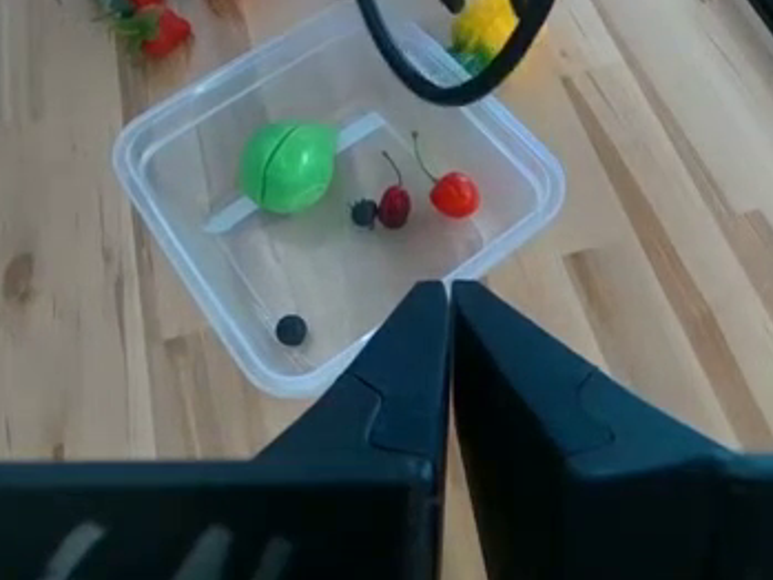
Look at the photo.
1. If fog creeps into the image from the top edge, which of the small dark berry at column 291, row 330 or the green ball at column 289, row 167 is swallowed first?
the green ball
2. Which side of the photo, bottom or top, should a crop start from so that the small dark berry at column 291, row 330 disappears before the green ball at column 289, row 167?
bottom
